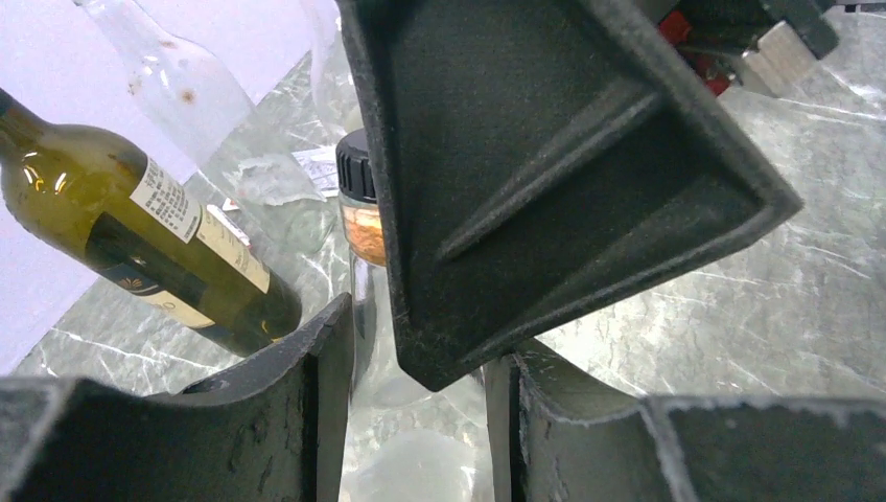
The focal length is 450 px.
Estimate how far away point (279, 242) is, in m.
0.459
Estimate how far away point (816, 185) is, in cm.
32.3
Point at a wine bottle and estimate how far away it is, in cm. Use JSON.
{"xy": [93, 198], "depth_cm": 24.4}
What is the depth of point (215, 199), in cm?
53.9
